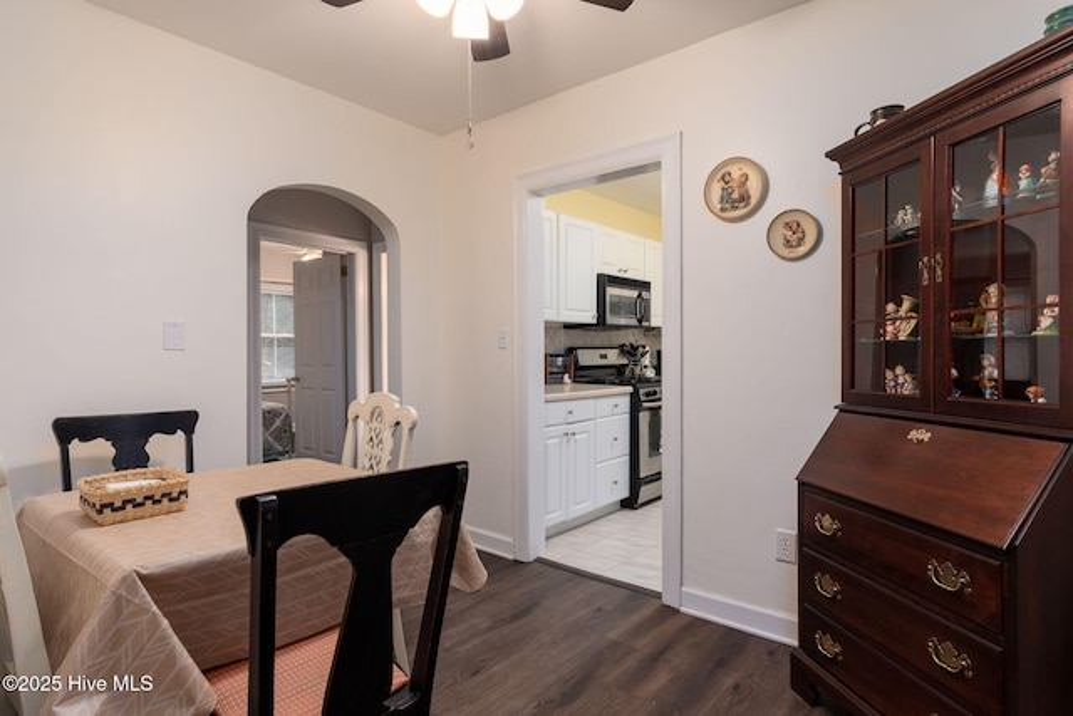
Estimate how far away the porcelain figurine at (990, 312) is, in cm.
147.2
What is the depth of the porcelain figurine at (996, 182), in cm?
145.9
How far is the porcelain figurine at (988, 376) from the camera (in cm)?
149.0
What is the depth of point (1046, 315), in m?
1.345
